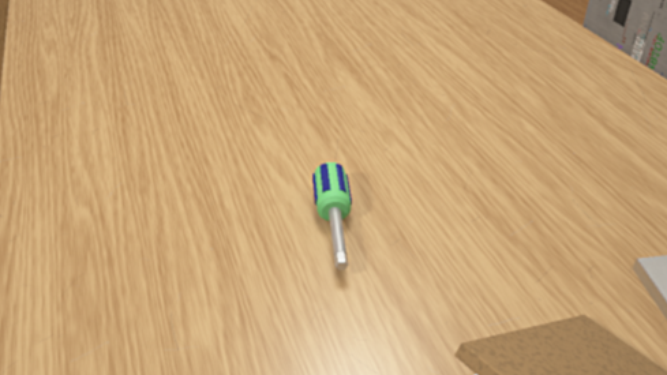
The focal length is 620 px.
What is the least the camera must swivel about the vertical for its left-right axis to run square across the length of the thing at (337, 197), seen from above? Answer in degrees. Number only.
4

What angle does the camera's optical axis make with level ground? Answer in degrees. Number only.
40

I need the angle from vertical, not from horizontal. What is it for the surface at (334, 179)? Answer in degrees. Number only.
81

